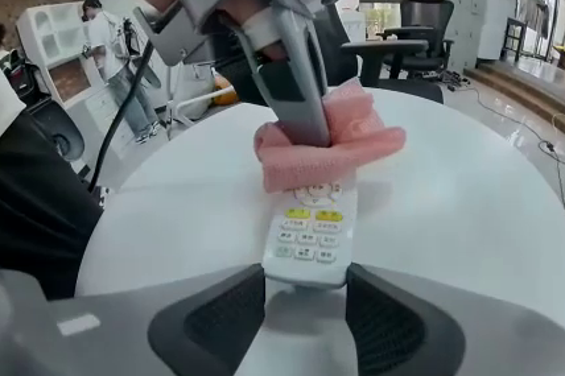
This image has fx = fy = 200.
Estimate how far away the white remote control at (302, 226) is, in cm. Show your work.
Real size ≈ 4.8 cm
Edges: (271, 222), (353, 234)
Apparent size = √((353 - 271)² + (234 - 222)²) = 83 px
Distance = focal length · real size / apparent size = 200 · 4.8 / 83 = 11.6 cm
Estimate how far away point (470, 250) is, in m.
0.116
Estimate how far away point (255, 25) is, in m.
0.097
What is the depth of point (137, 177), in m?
0.239
